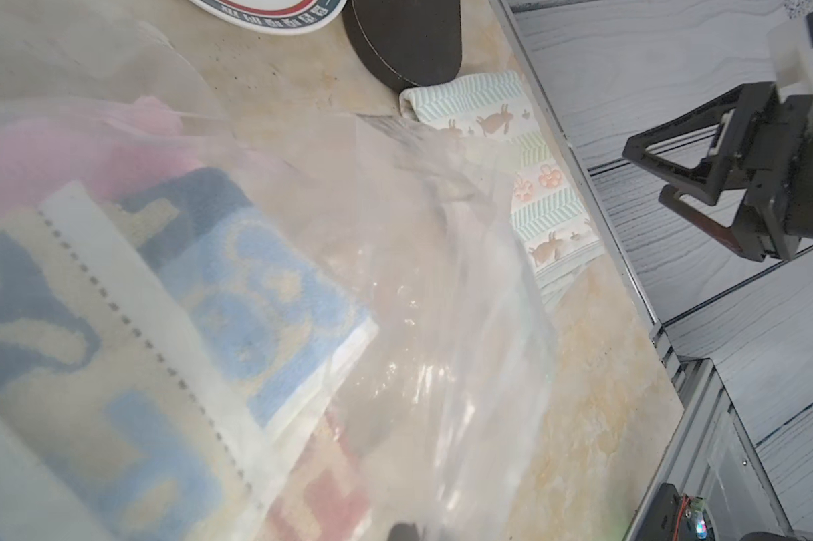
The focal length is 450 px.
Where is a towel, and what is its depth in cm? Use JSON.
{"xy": [481, 108], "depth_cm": 42.4}
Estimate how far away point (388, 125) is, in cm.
35.3
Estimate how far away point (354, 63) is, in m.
0.369
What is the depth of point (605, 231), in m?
0.578
